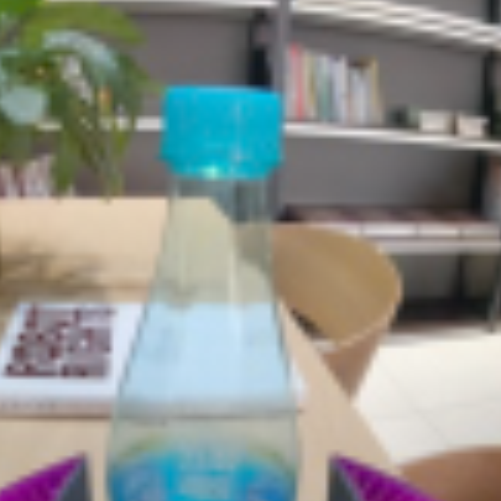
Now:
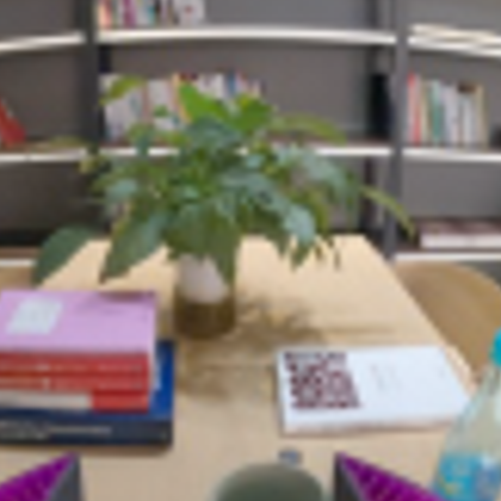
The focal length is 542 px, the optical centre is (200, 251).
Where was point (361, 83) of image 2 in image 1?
[241, 58]
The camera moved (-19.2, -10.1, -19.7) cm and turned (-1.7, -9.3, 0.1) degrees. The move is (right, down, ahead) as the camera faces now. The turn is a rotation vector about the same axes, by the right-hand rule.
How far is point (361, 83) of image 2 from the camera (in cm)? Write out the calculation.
Same point in image 1: (241, 58)
Lens distortion: too large to triangulate
Depth: about 205.6 cm
